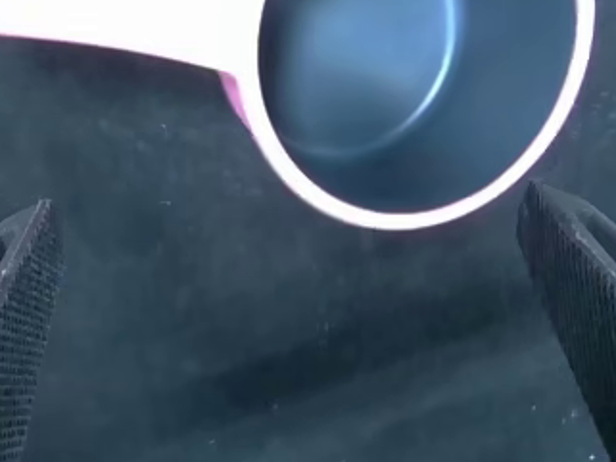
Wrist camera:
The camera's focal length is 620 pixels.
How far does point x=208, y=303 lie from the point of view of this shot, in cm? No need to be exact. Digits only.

20

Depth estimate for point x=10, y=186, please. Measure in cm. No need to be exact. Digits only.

17

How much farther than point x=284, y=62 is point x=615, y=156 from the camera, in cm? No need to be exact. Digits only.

5

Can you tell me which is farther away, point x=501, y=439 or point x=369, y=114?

point x=501, y=439

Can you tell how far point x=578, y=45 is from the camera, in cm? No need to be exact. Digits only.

16

